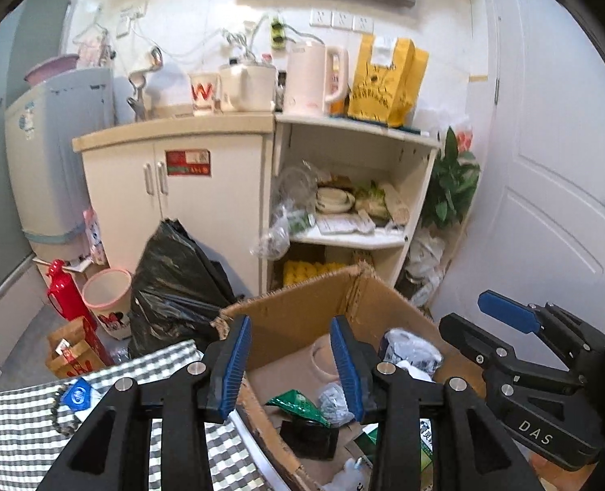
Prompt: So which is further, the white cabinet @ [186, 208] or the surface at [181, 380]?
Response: The white cabinet @ [186, 208]

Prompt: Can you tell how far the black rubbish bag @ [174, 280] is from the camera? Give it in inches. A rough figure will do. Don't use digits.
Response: Twenty-six inches

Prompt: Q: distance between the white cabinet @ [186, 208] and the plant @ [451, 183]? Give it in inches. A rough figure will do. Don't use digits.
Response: Thirty-five inches

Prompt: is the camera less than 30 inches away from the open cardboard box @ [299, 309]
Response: Yes

